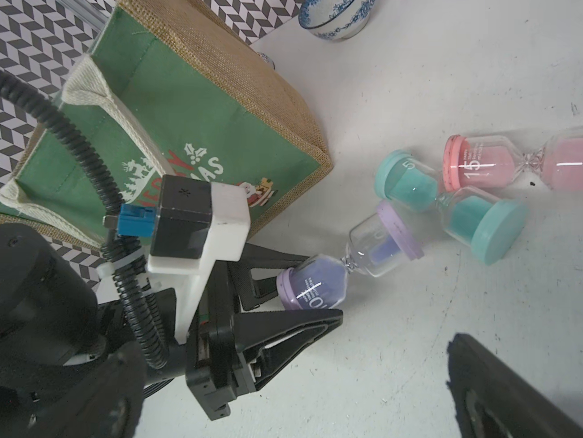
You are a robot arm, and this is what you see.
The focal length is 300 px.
Relative to the jaws, the side-to-side position of the canvas bag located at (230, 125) is 48 millimetres left.
In the pointing direction, the distance still to close between the jaws and the canvas bag is 219 millimetres.
The tool-frame vertical offset from the gripper line to the canvas bag comes out to 8 millimetres up.
